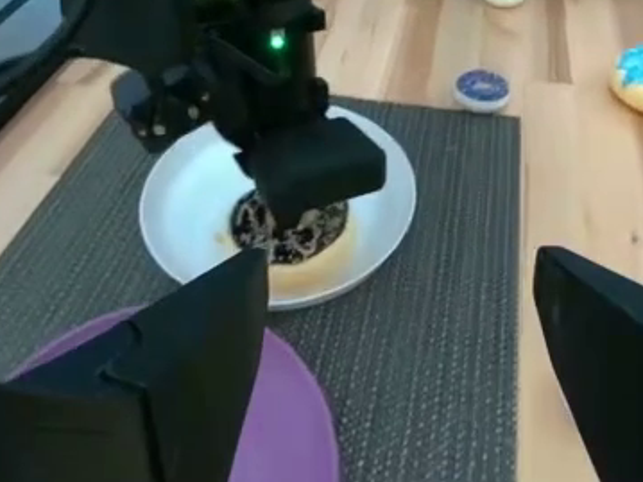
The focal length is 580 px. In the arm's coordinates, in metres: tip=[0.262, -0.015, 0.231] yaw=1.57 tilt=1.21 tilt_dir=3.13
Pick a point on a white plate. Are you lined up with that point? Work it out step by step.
White plate: at (196, 187)
Going straight down, the gripper lands: below the image
Offset right in the image ≈ -0.127 m
Offset up in the image ≈ 0.257 m
Image right, in the arm's axes = (cos(yaw), sin(yaw)) = (cos(1.57), sin(1.57)) = (0.001, 1.000)
Image up, in the arm's axes = (-sin(yaw), cos(yaw)) = (-1.000, 0.001)
Move = offset right × image right + offset up × image up = -0.127 × (0.001, 1.000) + 0.257 × (-1.000, 0.001) = (-0.257, -0.127) m
Goal = tip + move = (0.262, -0.015) + (-0.257, -0.127) = (0.005, -0.142) m
Length of the move = √((-0.257)² + (-0.127)²) = 0.287 m
Lined up (within 0.02 m)? 0.287 ≥ 0.02, so no
